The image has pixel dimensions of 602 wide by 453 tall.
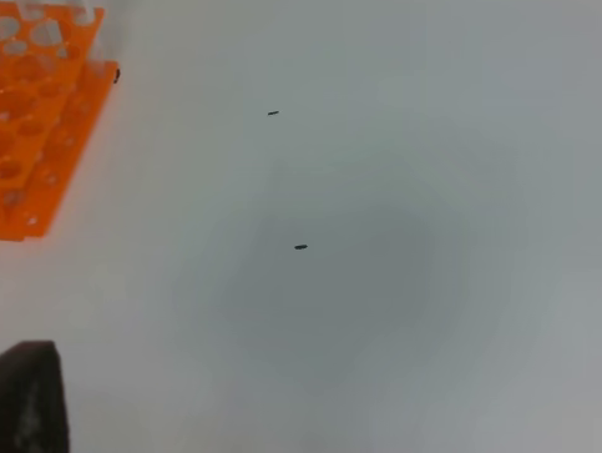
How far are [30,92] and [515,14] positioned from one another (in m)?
0.378

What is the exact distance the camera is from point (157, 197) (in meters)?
0.491

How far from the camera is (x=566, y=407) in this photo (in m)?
0.392

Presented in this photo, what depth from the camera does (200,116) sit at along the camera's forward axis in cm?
54.0

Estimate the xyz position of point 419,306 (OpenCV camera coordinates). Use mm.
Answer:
(68, 46, 433)

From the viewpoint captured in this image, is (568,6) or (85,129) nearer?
(85,129)

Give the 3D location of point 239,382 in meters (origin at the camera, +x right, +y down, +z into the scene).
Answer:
(-0.033, 0.083, 0.406)

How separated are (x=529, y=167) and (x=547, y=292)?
99 mm

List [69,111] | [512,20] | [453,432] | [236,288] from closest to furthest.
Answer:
[453,432] → [236,288] → [69,111] → [512,20]

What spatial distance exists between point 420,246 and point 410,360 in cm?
7.9

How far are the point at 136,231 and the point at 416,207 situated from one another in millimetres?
178

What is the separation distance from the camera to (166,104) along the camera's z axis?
548 mm

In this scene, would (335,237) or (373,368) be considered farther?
(335,237)

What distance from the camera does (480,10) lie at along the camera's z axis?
61.1 cm

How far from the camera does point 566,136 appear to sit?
0.516 meters

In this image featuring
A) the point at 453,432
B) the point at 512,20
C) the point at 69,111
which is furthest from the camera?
the point at 512,20

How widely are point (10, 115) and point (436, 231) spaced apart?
0.277 meters

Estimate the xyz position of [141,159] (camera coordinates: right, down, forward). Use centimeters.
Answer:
(-10.9, -4.6, 51.4)

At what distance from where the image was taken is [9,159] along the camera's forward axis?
443 mm

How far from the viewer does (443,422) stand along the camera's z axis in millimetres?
389

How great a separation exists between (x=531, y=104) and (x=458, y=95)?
53mm

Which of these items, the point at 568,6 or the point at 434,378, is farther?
the point at 568,6

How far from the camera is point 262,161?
510 millimetres
